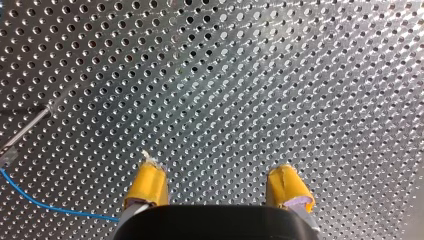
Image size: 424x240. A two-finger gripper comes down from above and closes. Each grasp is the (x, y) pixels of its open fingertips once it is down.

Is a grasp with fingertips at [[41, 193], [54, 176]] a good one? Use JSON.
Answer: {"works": false, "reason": "misses"}

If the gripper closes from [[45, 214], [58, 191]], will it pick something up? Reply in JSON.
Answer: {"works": true}

